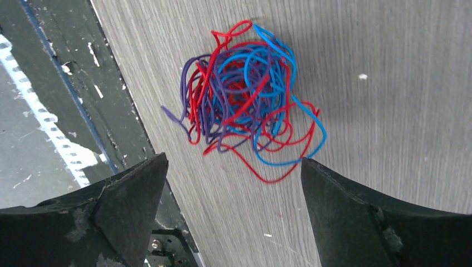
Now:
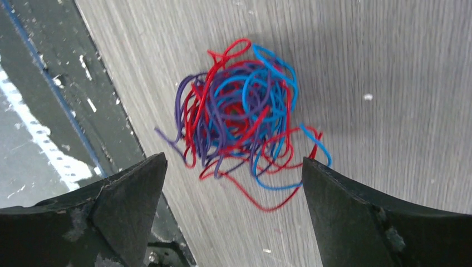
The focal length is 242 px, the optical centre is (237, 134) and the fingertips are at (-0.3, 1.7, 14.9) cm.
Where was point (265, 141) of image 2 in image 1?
[265, 118]
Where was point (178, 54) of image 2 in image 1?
[182, 38]
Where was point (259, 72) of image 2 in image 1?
[260, 51]
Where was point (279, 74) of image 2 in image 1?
[278, 51]
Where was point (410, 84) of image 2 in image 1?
[402, 63]
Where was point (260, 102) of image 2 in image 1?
[261, 77]
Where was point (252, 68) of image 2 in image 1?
[253, 48]
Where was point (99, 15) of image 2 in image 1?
[108, 2]
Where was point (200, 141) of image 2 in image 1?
[204, 118]
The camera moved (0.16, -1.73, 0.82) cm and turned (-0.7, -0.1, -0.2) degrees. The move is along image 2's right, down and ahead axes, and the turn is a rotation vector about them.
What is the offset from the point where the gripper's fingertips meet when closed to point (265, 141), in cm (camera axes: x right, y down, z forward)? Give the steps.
Same point in image 1: (265, 118)
Lens distortion: small
Corrected for the turn = (265, 118) rotated by (0.7, 0.1, 0.2) degrees = (266, 115)
Shift in y = 115 - 141 = -26 px
Pixels from centre = 115 - 134 = -19 px
Depth = (focal length · move down - pixels from centre · move ahead) / shift = (242 · (-1.73) - (-19) · 0.82) / (-26) = (-418.66 - (-15.58)) / (-26) = -403.08 / (-26) = 15.5 cm
Right of the camera = (x - centre x) · depth / focal length = (265 - 237) · 15.5 / 242 = 1.8 cm
Down from the camera = (y - centre y) · depth / focal length = (141 - 134) · 15.5 / 242 = 0.4 cm
From the fingertips = (right, down, depth) - fingertips = (1.8, 0.4, 15.5) - (-0.3, 1.7, 14.9) = (2.1, -1.3, 0.6) cm
Would closing now pinch that exact spot? maybe
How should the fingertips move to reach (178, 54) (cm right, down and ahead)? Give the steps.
Same point in image 1: (182, 38)
Lens distortion: small
Corrected for the turn = (182, 38) rotated by (0.7, 0.1, 0.2) degrees = (183, 34)
Shift in y = 34 - 54 = -20 px
Pixels from centre = 34 - 134 = -100 px
Depth = (focal length · move down - pixels from centre · move ahead) / shift = (242 · (-1.73) - (-100) · 0.82) / (-20) = (-418.66 - (-82)) / (-20) = -336.66 / (-20) = 16.8 cm
Right of the camera = (x - centre x) · depth / focal length = (178 - 237) · 16.8 / 242 = -4.1 cm
Down from the camera = (y - centre y) · depth / focal length = (54 - 134) · 16.8 / 242 = -5.6 cm
From the fingertips = (right, down, depth) - fingertips = (-4.1, -5.6, 16.8) - (-0.3, 1.7, 14.9) = (-3.8, -7.3, 1.9) cm
Would closing now pinch that exact spot? no
